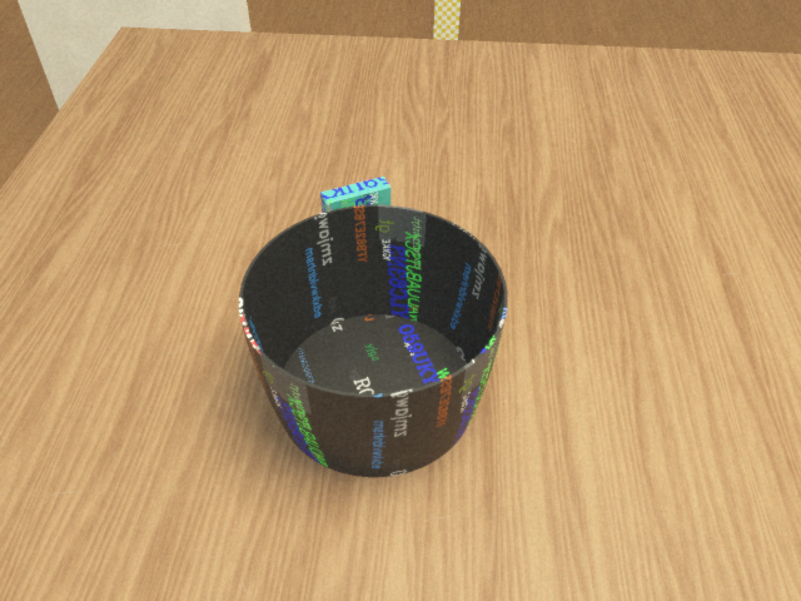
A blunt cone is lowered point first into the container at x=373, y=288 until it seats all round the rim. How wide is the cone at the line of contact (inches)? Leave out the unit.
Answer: 5.1
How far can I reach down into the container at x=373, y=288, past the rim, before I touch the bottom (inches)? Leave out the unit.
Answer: 3.2
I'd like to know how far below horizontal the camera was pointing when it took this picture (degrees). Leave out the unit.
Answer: 46
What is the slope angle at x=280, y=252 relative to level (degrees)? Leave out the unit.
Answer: 88
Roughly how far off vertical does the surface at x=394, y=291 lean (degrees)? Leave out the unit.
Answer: 9
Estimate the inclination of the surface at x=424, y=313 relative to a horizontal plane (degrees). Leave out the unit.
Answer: 80
